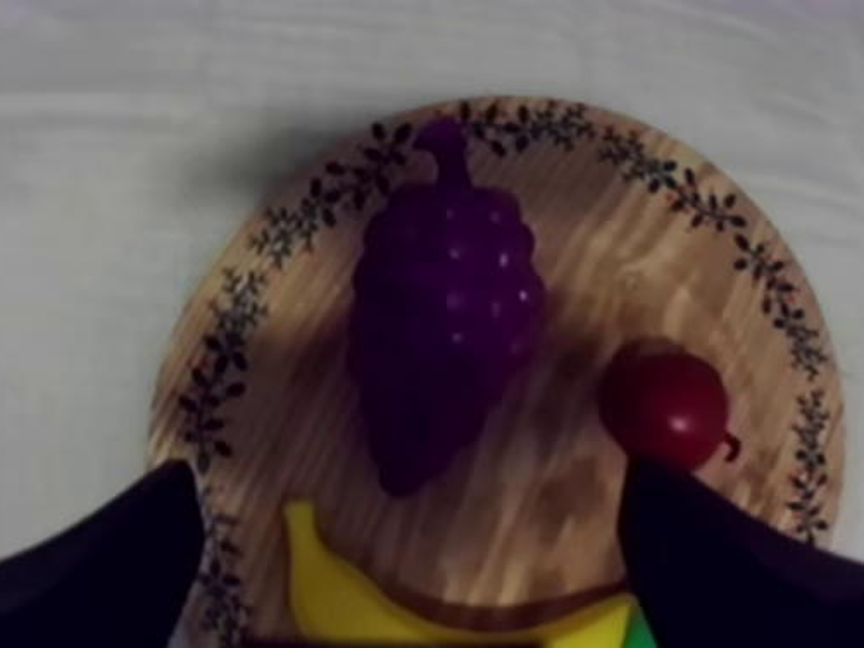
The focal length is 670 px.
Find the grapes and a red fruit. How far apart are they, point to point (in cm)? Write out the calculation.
Grapes: pixel (444, 317), depth: about 22.4 cm
Red fruit: pixel (669, 405), depth: about 24.5 cm
Difference across the image: about 9.3 cm
Depth difference = 24.5 - 22.4 = 2.1 cm
Straight-line distance = sqrt(difference across the image^2 + depth difference^2) = sqrt(9.3^2 + 2.1^2) = 9.5 cm
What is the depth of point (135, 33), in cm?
25.4
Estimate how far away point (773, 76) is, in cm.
30.7
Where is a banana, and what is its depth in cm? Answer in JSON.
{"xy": [357, 605], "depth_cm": 23.5}
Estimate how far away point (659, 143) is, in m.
0.283
